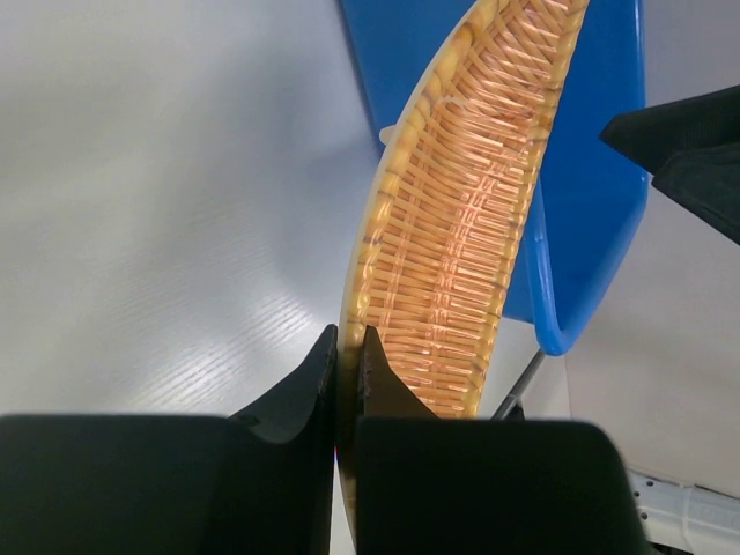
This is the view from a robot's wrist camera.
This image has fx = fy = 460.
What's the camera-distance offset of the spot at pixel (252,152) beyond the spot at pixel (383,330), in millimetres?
The spot at pixel (252,152) is farther by 143 mm.
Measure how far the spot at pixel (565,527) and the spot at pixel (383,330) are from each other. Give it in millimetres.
That's roughly 131 mm.
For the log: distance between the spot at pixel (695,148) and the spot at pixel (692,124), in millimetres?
Best guess: 12 mm.
